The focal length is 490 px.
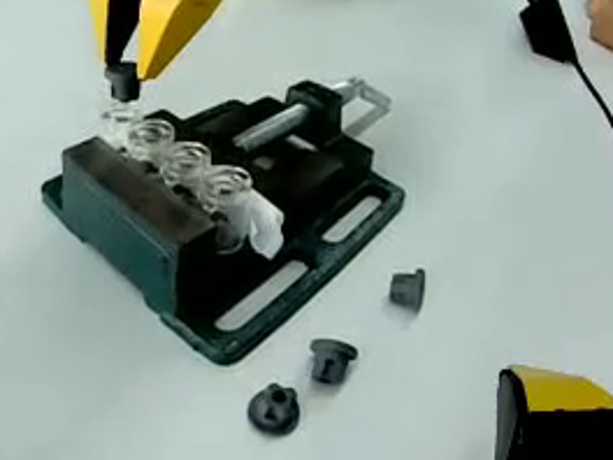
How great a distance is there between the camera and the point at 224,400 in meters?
0.172

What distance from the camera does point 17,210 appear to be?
0.719 ft

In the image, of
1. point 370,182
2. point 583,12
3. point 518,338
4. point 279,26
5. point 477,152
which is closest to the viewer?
point 518,338

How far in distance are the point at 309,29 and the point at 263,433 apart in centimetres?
42.9

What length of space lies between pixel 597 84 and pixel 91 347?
2.165 feet

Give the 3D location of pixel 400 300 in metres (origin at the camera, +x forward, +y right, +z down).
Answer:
(0.224, 0.044, 0.033)

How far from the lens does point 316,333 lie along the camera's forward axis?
8.07 inches

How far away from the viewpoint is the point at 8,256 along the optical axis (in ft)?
0.645

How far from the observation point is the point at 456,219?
0.924ft

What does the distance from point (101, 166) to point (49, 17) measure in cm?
34.8

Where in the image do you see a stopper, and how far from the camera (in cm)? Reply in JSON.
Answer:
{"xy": [119, 80], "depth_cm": 18.4}

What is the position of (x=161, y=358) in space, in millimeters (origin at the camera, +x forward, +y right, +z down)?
(179, -54, 51)

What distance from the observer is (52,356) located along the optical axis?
167 millimetres

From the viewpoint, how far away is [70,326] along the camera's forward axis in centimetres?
17.9

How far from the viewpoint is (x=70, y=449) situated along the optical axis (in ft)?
0.469

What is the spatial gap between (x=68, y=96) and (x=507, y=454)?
33.6 cm

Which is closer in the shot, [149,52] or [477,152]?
[149,52]

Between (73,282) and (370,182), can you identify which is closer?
(73,282)
